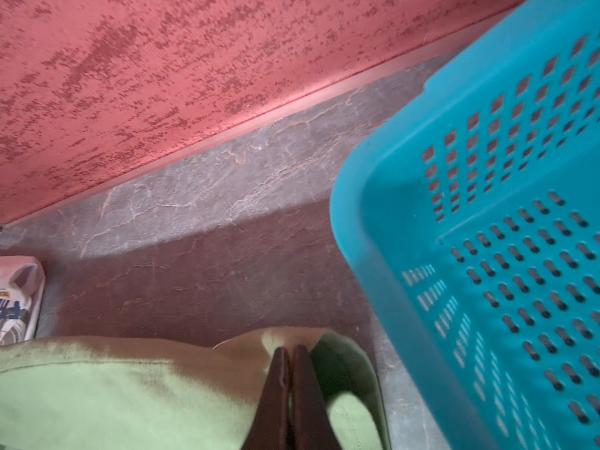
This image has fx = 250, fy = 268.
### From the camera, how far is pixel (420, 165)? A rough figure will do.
It's 0.12 m away.

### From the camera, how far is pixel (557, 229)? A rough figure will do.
It's 0.16 m away.

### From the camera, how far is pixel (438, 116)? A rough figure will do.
It's 0.10 m away.

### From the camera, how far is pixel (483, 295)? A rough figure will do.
It's 0.17 m away.

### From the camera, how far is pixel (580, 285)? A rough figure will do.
It's 0.15 m away.

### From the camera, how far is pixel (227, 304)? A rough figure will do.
It's 0.25 m away.

